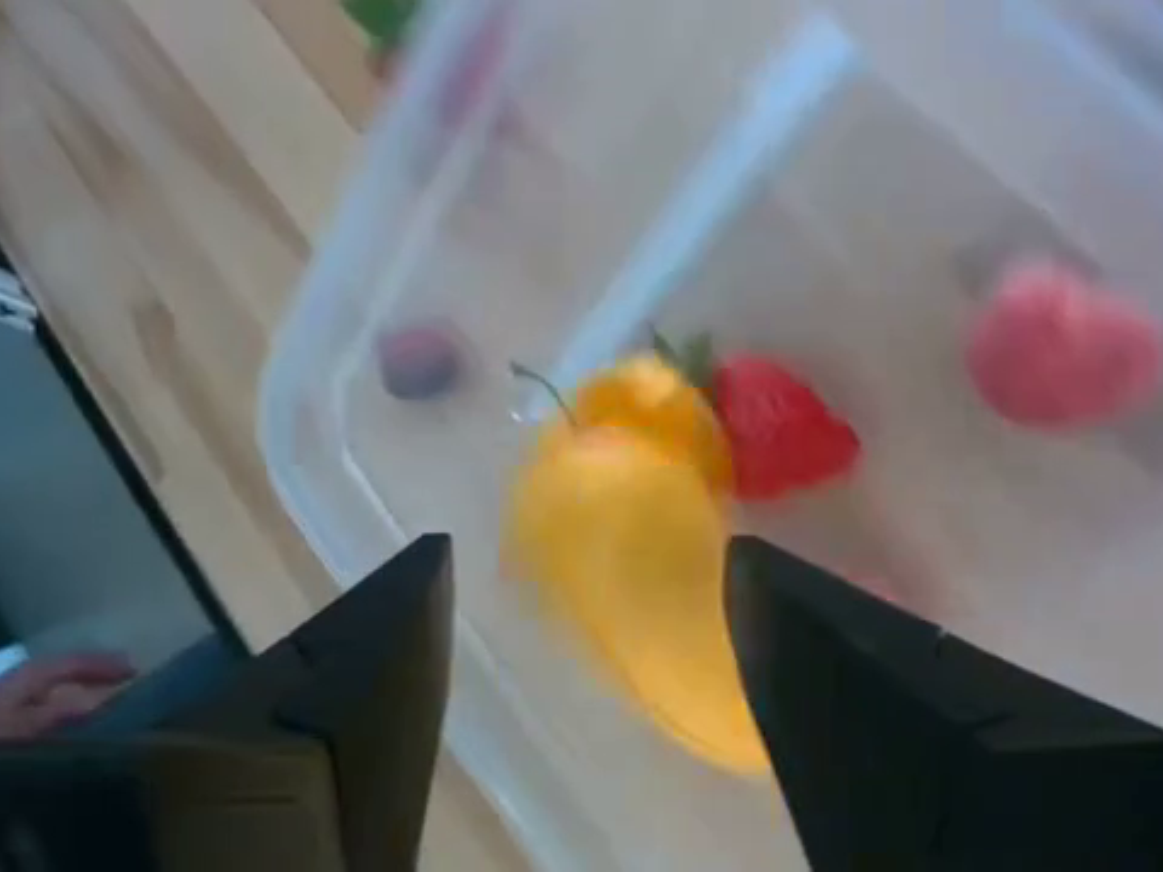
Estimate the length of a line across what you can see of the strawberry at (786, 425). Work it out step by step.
Real span ≈ 3.1 cm
Opposite edges: (770, 359), (803, 488)
Apparent span = √((803 − 770)² + (488 − 359)²) = 133 px
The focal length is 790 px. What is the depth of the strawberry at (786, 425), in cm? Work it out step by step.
Distance from the camera = focal length × real span ÷ apparent span = 790 × 3.1 ÷ 133 = 18.4 cm
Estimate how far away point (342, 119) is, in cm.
25.6
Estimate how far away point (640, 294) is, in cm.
20.5
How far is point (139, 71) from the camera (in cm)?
32.6
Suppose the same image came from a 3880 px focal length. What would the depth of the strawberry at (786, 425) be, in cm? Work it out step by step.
Distance from the camera = focal length × real span ÷ apparent span = 3880 × 3.1 ÷ 133 = 90.4 cm
